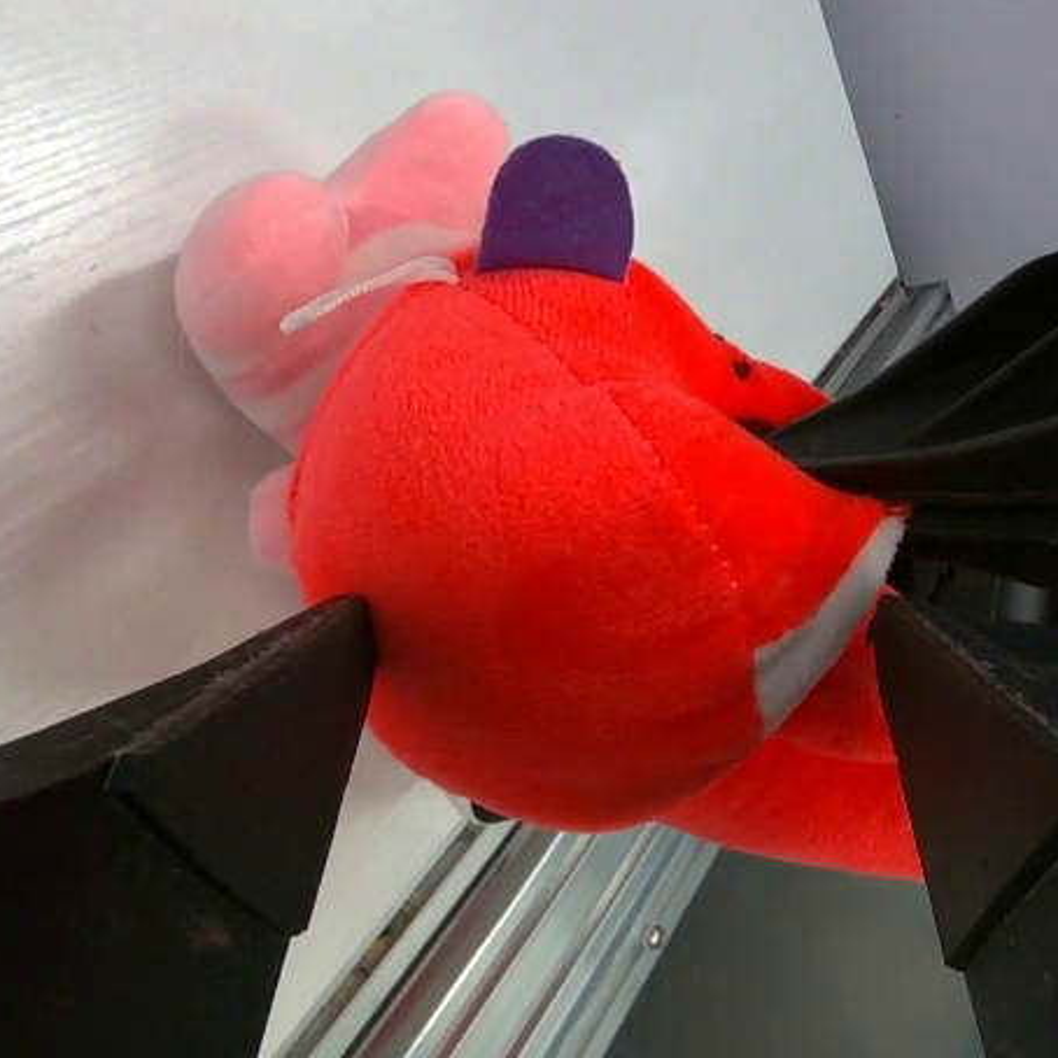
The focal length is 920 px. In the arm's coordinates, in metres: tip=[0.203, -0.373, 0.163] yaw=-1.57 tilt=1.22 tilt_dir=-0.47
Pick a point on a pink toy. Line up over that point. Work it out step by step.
Pink toy: at (287, 248)
Where the gripper would land: (623, 611)
Offset right in the image: about -0.013 m
Offset up in the image: about 0.082 m
Image right, in the arm's axes = (cos(yaw), sin(yaw)) = (cos(-1.57), sin(-1.57)) = (0.001, -1.000)
Image up, in the arm's axes = (-sin(yaw), cos(yaw)) = (1.000, 0.001)
Move = offset right * image right + offset up * image up = -0.013 * (0.001, -1.000) + 0.082 * (1.000, 0.001) = (0.082, 0.013) m
New position = tip + move = (0.203, -0.373) + (0.082, 0.013) = (0.285, -0.360) m
Distance to move = sqrt(0.082^2 + 0.013^2) = 0.083 m
Already lined up (within 0.02 m)? 0.083 >= 0.02, so no
